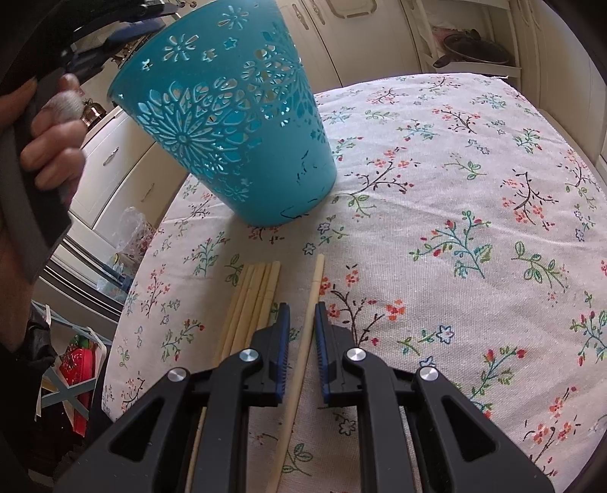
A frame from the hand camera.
farther target (the spot at pixel 213,109, the spot at pixel 357,258): The spot at pixel 357,258.
more distant of the spot at pixel 467,332 / the spot at pixel 291,78: The spot at pixel 291,78.
the spot at pixel 118,263 camera distance: 31.3 inches.
